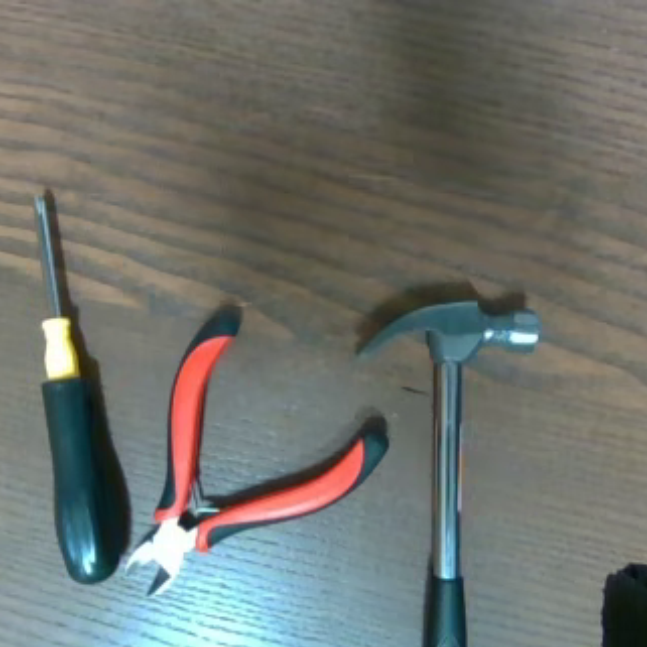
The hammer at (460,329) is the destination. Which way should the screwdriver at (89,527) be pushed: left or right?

right

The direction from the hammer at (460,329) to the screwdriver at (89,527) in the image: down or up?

down

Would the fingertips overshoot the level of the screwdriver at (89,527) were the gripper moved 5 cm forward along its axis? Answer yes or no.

no

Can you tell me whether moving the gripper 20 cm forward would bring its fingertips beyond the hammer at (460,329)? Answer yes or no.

yes

